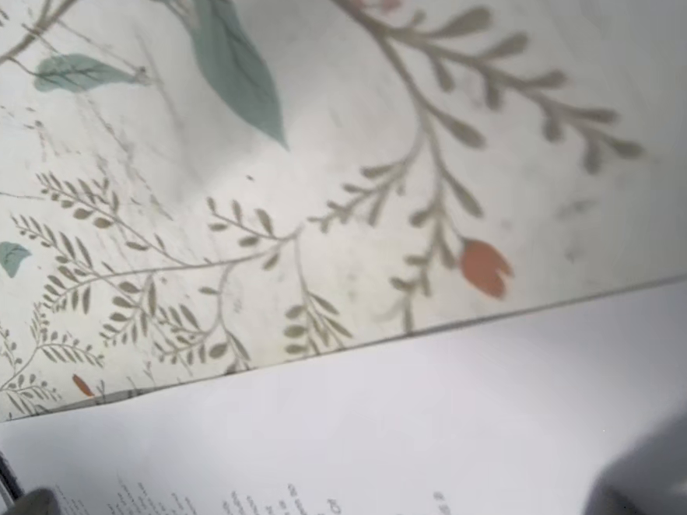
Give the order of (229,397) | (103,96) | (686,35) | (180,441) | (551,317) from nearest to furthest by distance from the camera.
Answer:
1. (686,35)
2. (551,317)
3. (103,96)
4. (229,397)
5. (180,441)

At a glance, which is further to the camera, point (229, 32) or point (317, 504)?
point (317, 504)

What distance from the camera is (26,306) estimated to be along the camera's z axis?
183 mm

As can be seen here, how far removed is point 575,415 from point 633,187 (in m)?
0.039

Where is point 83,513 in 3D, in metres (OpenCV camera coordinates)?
(-0.113, 0.103, 0.230)

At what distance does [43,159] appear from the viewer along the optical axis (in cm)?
14.4

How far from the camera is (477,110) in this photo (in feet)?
0.263

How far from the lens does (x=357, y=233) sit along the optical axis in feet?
0.330

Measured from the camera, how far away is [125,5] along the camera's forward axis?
107 millimetres

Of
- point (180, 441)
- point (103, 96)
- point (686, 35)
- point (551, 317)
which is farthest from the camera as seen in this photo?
point (180, 441)

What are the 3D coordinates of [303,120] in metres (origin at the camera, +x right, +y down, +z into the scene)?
(-0.008, -0.024, 0.097)

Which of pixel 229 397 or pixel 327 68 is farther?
pixel 229 397

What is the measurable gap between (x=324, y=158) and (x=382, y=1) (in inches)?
1.11

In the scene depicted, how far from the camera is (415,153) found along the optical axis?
88 millimetres

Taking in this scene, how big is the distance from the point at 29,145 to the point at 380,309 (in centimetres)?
11.1

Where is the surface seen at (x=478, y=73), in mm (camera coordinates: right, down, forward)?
(20, -26, 78)

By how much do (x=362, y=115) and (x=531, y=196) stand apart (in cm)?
3.1

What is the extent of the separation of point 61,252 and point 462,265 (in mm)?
125

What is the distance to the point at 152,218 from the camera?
0.425 feet

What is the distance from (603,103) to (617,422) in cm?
5.0

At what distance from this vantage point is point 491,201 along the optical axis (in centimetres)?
8.5

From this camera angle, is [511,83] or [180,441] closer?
[511,83]

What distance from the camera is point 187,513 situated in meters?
0.180
